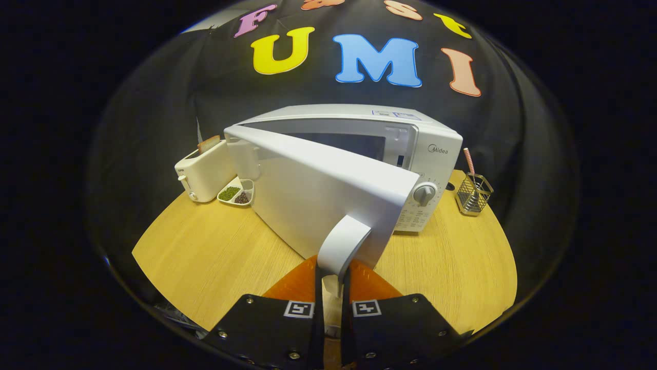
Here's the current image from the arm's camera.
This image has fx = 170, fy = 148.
- Distance (the microwave at pixel column 411, row 148, the wooden table at pixel column 205, row 251): 49 centimeters
- direct distance point column 426, row 110–the toaster at pixel column 205, row 171: 84 centimeters
- depth order the toaster at pixel column 205, row 171 vs point column 426, row 110 - farther: Point column 426, row 110
- depth to the wooden table at pixel column 205, row 251: 29 centimeters
- the microwave at pixel column 411, row 148 depth value: 21 centimeters
- closest to lens, point column 364, row 214 or point column 371, row 100: Point column 364, row 214
- camera range to point column 451, row 142: 18 centimeters
- point column 263, row 283 observed depth: 25 centimeters
